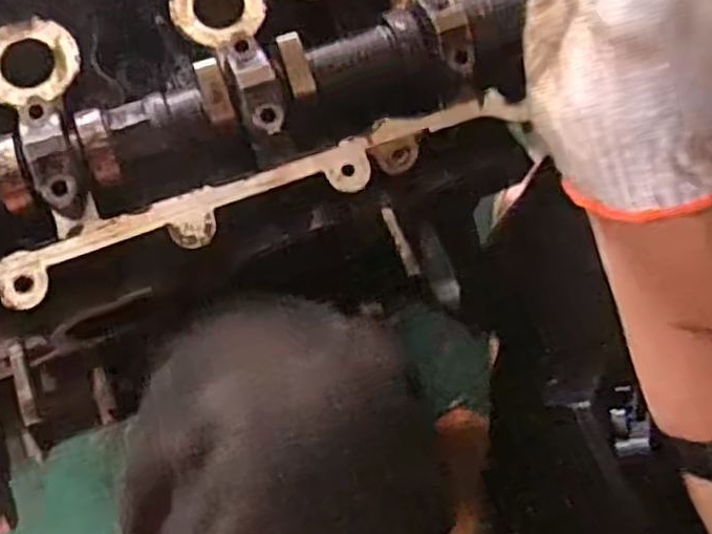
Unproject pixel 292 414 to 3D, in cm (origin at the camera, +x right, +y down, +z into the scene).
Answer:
(-2.7, 5.7, 30.1)

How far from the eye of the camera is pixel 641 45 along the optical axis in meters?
0.196

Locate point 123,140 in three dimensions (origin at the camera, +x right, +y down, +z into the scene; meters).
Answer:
(-0.096, -0.053, 0.289)

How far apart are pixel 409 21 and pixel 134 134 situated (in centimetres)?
12.7

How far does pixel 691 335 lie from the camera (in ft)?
0.946

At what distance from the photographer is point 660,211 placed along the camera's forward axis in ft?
0.803

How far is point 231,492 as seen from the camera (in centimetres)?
28.5

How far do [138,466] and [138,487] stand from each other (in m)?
0.011

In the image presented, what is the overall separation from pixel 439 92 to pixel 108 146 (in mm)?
145

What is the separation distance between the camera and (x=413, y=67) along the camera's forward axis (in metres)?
0.313

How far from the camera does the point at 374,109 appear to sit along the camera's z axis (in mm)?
317

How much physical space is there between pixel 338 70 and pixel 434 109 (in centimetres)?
4.8

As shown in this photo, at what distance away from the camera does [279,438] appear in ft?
0.973

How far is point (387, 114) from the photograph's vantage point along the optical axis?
319 millimetres

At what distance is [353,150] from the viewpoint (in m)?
0.317

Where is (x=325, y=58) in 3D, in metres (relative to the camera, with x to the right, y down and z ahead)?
(-0.014, -0.091, 0.306)

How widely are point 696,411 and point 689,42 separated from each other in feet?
0.543
